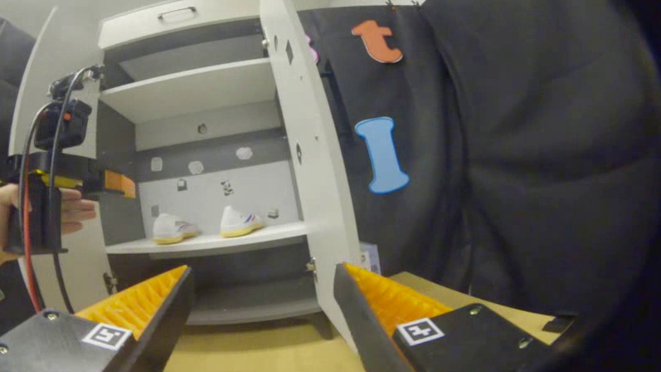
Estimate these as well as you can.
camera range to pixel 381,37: 1039 mm
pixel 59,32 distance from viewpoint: 231 mm
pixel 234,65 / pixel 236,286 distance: 687 mm
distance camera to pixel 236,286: 671 mm
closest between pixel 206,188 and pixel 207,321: pixel 207,321
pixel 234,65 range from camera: 581 mm
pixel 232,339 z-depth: 539 mm
